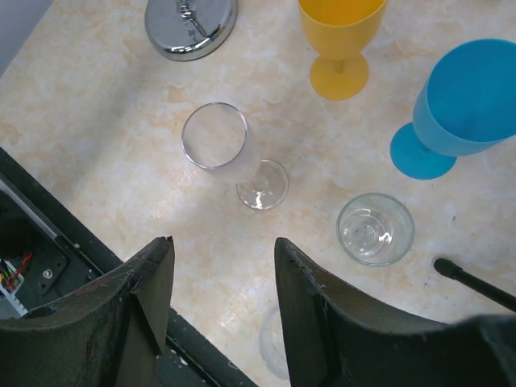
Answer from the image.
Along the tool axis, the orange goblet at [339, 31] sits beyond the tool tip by 23.1 cm.
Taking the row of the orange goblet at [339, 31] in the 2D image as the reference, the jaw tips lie below it.
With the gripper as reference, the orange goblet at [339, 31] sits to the right.
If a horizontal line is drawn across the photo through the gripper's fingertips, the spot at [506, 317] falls below it.
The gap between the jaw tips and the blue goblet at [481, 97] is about 30.1 cm.
